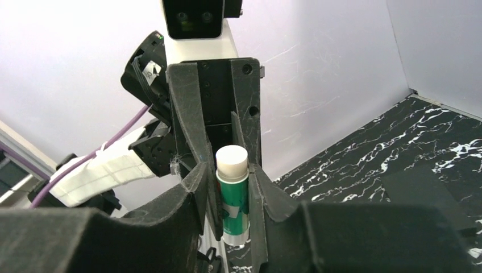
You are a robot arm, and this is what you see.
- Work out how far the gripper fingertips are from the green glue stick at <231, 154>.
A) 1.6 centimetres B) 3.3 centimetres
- A
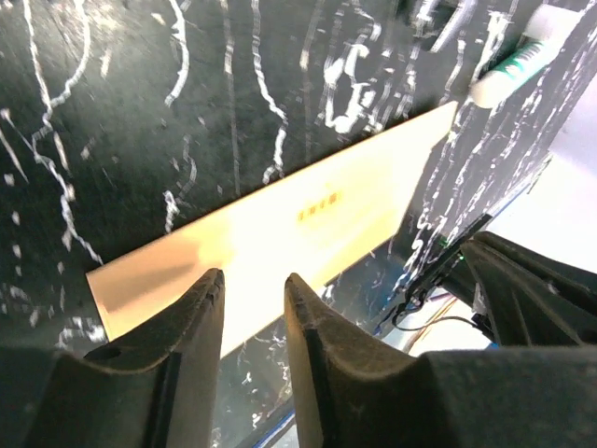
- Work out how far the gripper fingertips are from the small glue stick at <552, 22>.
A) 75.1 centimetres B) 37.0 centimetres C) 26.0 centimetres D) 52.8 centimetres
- C
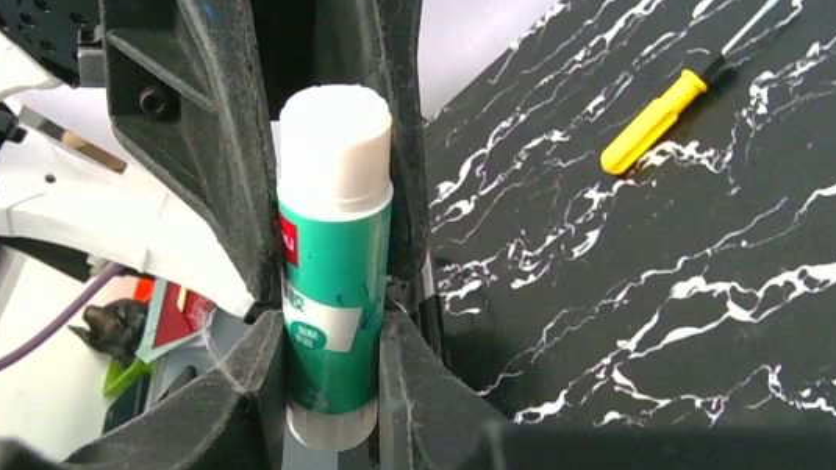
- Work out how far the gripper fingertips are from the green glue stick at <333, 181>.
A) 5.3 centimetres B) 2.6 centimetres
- A
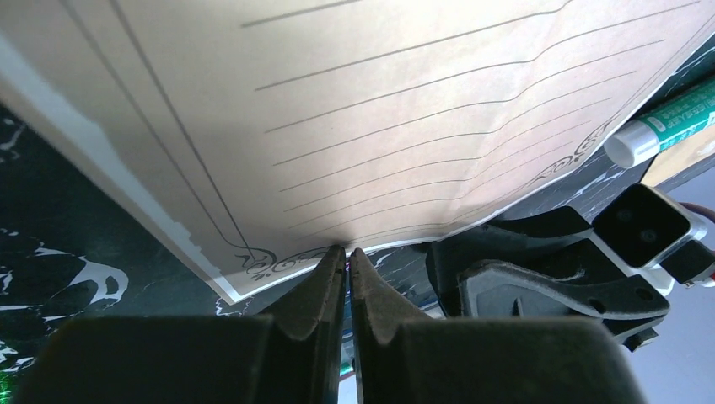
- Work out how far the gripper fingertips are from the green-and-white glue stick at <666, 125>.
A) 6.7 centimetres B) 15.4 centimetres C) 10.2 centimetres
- B
